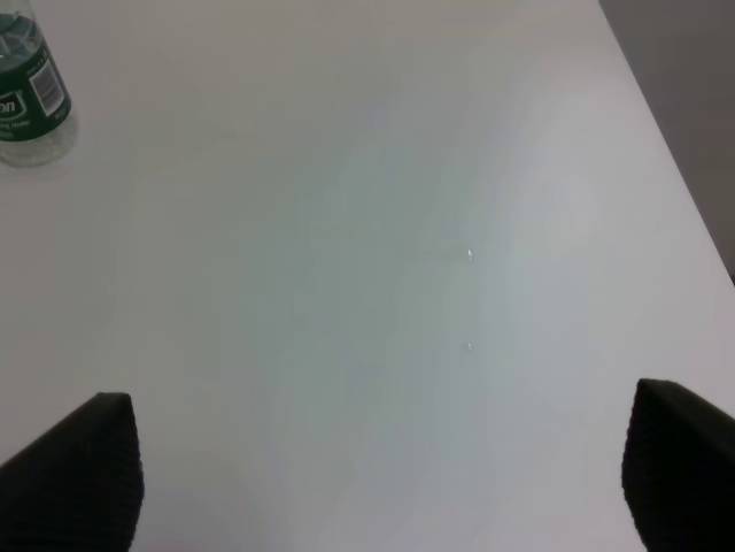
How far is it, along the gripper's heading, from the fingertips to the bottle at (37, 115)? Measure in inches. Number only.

13.4

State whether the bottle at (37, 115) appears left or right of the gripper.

left

